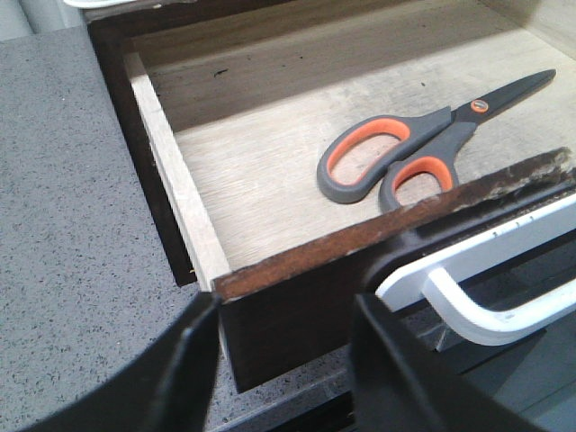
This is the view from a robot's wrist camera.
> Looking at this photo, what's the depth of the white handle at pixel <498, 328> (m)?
0.148 metres
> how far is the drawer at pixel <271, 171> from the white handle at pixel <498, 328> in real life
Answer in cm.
15.6 centimetres
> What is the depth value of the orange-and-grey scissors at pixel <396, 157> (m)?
0.262 metres
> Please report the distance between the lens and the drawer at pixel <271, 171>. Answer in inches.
10.6 inches
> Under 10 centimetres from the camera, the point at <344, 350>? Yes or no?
no
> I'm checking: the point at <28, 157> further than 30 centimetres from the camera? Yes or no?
yes
